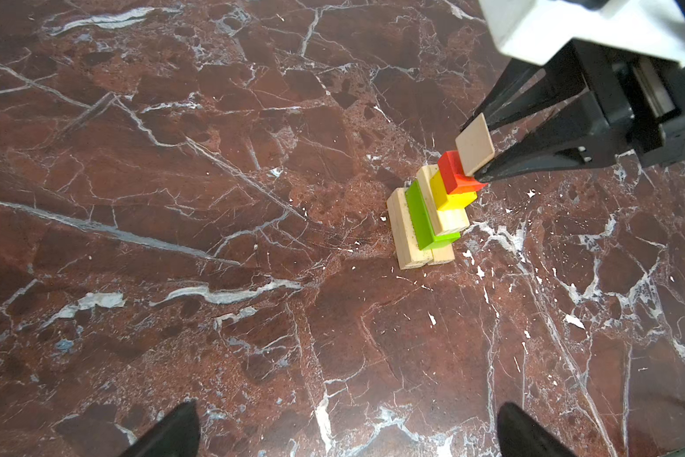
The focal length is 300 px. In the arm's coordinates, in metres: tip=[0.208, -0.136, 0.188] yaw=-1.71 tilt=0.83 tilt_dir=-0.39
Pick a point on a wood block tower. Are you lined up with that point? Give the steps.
Wood block tower: at (433, 214)
Spot straight below the gripper: (294, 384)
Offset right in the image ≈ 0.110 m
Offset up in the image ≈ 0.135 m
Image right, in the arm's axes = (cos(yaw), sin(yaw)) = (cos(-1.71), sin(-1.71)) = (-0.139, -0.990)
Image up, in the arm's axes = (-sin(yaw), cos(yaw)) = (0.990, -0.139)
Move = offset right × image right + offset up × image up = 0.110 × (-0.139, -0.990) + 0.135 × (0.990, -0.139) = (0.118, -0.128) m
New position = tip + move = (0.208, -0.136) + (0.118, -0.128) = (0.326, -0.264) m
Length of the move = √(0.118² + (-0.128)²) = 0.174 m
Lined up (within 0.02 m)? 0.174 ≥ 0.02, so no
